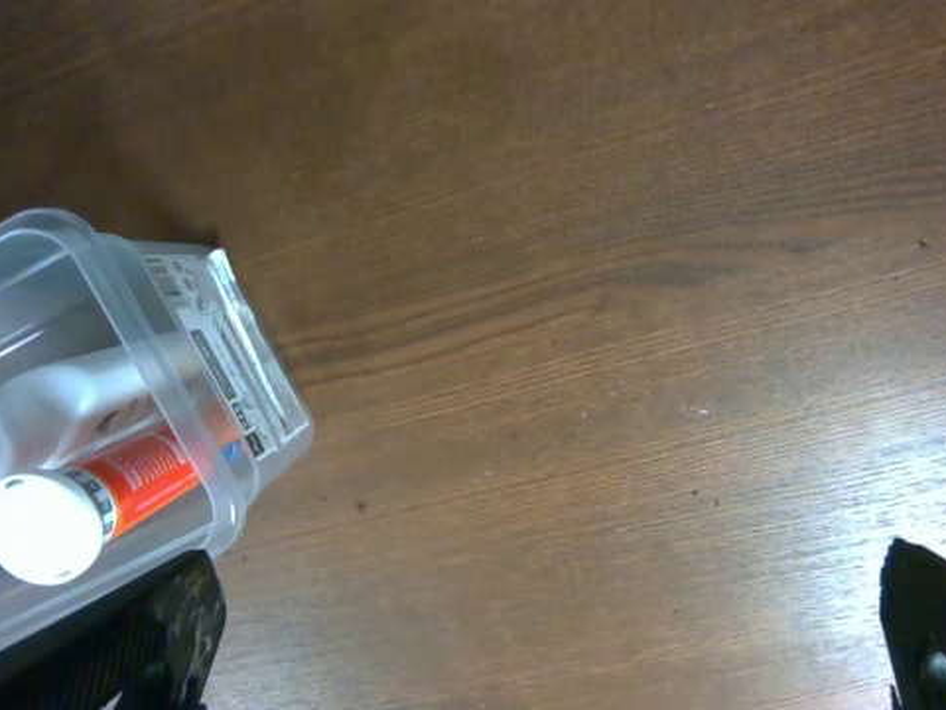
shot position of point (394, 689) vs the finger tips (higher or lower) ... lower
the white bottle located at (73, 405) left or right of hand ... left
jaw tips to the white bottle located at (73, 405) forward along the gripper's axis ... 0.120 meters
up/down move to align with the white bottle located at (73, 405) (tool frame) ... 0.037 meters down
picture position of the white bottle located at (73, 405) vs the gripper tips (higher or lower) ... higher
